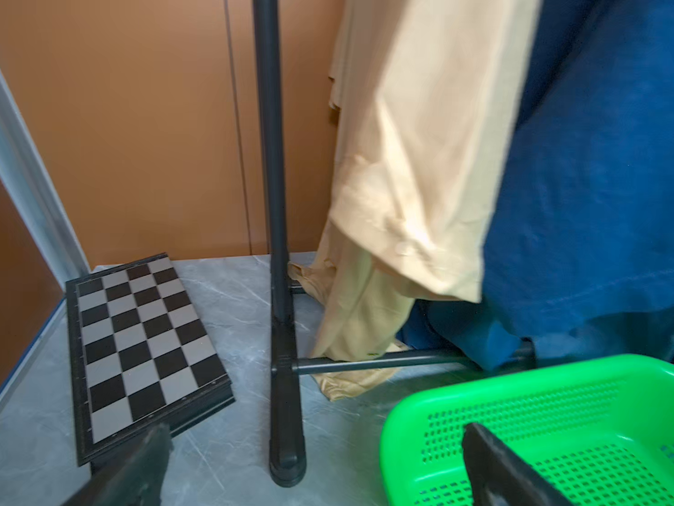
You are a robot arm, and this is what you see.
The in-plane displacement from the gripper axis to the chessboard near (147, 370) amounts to 0.21 m left and 0.19 m down.
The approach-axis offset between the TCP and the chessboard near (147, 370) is 0.22 m.
